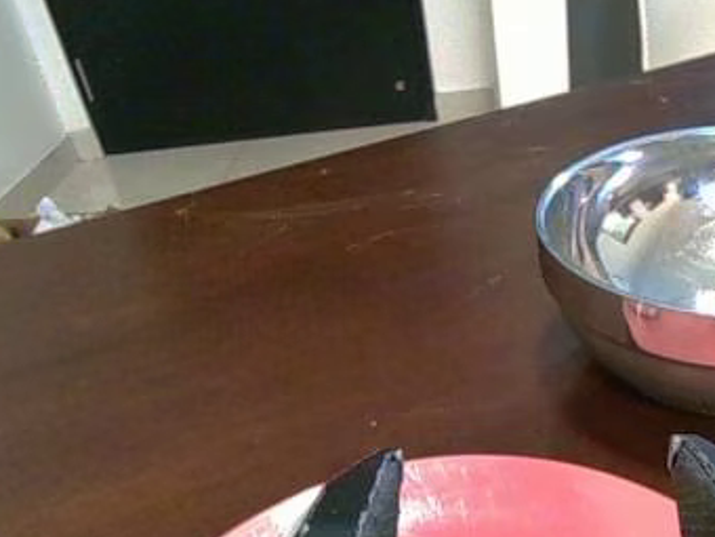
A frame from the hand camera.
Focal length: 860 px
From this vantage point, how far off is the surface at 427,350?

The camera is 0.396m from the surface at 427,350.

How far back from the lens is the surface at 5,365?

It's about 0.454m away.

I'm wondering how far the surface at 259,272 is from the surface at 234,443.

~0.156m

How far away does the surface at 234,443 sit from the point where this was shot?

Around 0.360m.

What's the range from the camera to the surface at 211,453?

I'd estimate 0.357m.

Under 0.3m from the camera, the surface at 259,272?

no

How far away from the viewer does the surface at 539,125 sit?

I'd say 0.636m.

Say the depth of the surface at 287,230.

It's roughly 0.542m from the lens.

